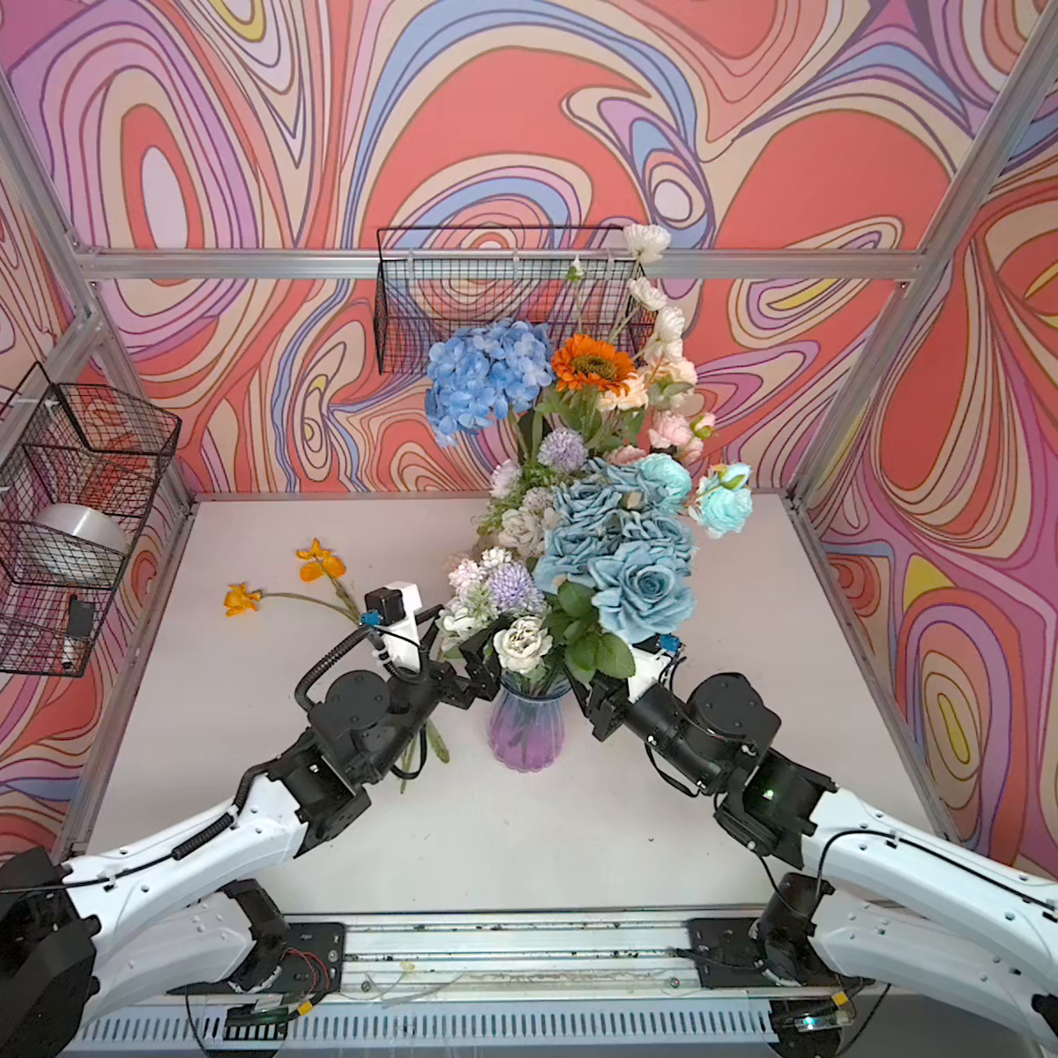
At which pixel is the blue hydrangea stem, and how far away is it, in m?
(473, 380), 0.726 m
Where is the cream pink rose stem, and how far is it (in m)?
(671, 382), 0.855 m
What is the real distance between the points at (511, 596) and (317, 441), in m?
0.643
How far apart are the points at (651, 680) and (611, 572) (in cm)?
15.3
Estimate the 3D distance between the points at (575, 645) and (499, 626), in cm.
8.2
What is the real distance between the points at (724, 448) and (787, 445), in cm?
11.9
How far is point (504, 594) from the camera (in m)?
0.691
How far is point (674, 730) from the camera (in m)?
0.624
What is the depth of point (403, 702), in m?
0.637
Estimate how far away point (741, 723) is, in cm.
55.0
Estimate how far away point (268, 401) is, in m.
1.125
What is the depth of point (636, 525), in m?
0.622
